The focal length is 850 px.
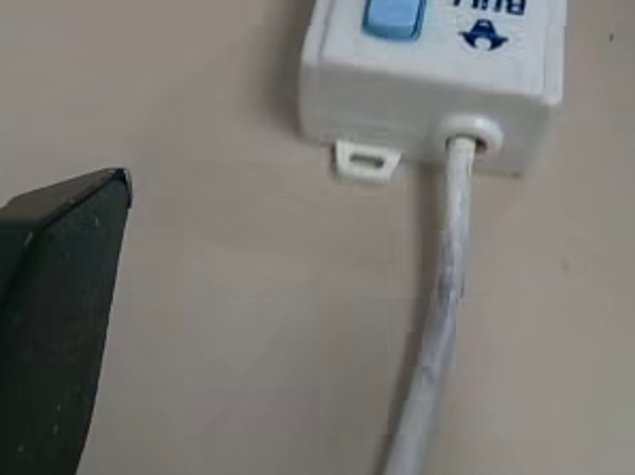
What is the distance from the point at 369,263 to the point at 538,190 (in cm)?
4.5

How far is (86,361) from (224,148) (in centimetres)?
11.9

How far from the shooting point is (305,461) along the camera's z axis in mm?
172

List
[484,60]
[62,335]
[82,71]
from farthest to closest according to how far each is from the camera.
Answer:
[82,71]
[484,60]
[62,335]

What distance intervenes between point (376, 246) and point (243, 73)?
2.26 inches

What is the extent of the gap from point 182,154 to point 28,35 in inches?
2.21

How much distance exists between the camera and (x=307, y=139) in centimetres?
20.4

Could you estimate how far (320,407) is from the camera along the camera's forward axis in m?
0.177

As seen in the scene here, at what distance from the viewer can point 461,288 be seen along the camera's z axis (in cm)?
18.4

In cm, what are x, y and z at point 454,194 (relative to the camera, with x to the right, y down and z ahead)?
(3.0, -1.0, 18.5)

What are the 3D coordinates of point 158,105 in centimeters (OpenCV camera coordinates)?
(-3.9, -3.3, 20.7)

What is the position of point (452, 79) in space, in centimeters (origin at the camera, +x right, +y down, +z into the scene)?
(2.8, -3.3, 17.2)

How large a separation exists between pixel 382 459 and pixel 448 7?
9.5cm

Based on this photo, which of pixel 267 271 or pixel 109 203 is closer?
pixel 109 203

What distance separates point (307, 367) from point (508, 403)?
4.2 centimetres

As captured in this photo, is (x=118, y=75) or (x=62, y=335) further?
(x=118, y=75)

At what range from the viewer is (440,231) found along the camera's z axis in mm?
194

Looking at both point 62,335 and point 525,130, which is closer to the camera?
point 62,335

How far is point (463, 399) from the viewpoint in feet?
0.587

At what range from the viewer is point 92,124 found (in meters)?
0.204

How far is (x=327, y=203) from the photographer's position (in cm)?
19.7

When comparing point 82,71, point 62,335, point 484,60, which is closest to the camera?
point 62,335

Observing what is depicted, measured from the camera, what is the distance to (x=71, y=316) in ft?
0.275
